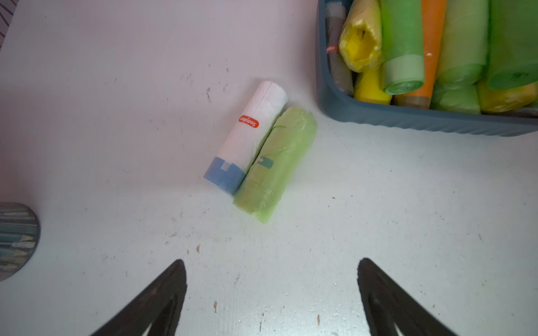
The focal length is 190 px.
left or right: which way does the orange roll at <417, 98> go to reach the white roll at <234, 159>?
left
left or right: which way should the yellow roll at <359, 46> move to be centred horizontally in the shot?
left
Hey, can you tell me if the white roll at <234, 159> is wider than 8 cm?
no
